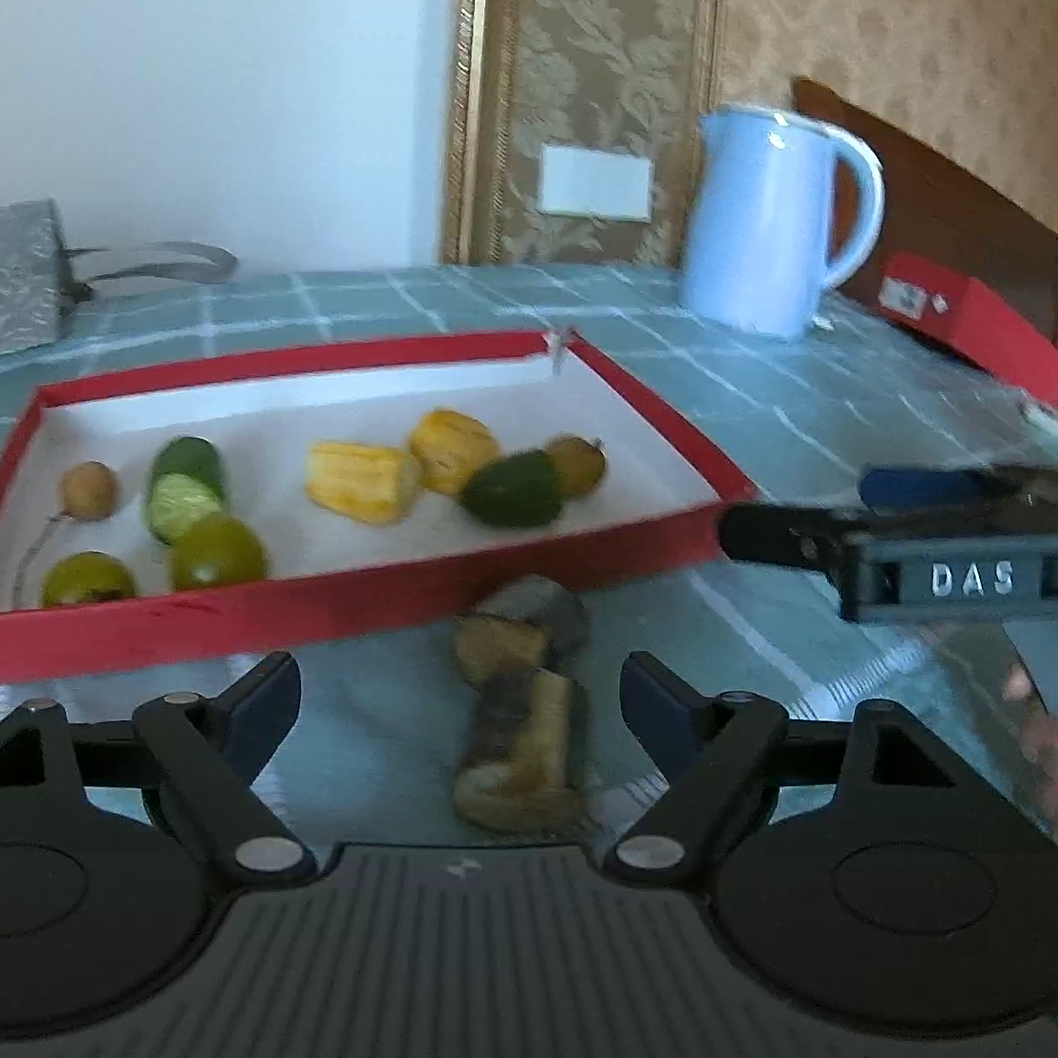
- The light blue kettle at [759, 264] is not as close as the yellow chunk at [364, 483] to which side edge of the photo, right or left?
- Left.
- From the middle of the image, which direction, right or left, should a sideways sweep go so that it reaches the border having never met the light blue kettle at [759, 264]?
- Left.
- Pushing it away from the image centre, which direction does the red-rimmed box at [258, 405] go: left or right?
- Left.
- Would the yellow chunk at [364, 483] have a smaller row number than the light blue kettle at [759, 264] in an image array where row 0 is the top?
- No.
